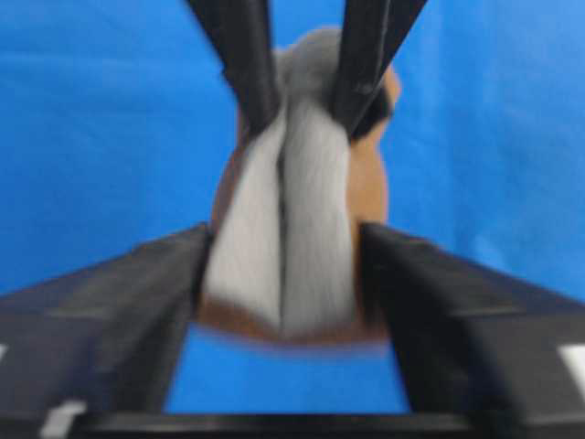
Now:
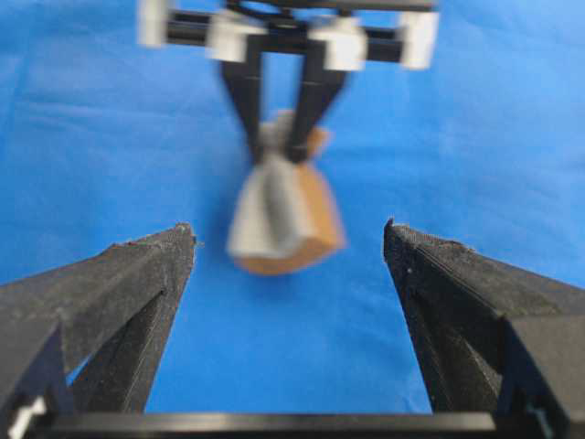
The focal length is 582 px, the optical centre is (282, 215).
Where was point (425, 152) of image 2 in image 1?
[460, 110]
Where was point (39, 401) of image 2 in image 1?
on the gripper
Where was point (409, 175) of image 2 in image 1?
[437, 144]
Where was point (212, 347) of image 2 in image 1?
[194, 382]
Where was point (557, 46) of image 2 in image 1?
out of view
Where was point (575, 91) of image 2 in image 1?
out of view
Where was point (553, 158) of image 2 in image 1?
out of view
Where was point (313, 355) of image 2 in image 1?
[314, 388]
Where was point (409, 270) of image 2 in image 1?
on the gripper
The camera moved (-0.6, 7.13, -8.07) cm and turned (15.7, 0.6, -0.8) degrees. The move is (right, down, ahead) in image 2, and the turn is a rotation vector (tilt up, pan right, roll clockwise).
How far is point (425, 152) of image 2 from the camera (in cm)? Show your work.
In image 1: (460, 110)
Lens distortion: small
With the camera's turn undone = (460, 110) rotated by (-15.7, -0.6, 0.8) degrees = (452, 273)
Disparity in y = 273 - 152 = 121 px
Pixels from centre = 273 - 215 = 58 px
Depth = (focal length · move down - pixels from centre · move ahead) / disparity = (582 · 7.13 - 58 · (-8.07)) / 121 = (4149.66 - (-468.06)) / 121 = 4617.72 / 121 = 38.2 cm
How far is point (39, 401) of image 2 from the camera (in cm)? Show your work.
In image 1: it moves with the camera, so can't triangulate
Estimated depth ≈ 8.9 cm
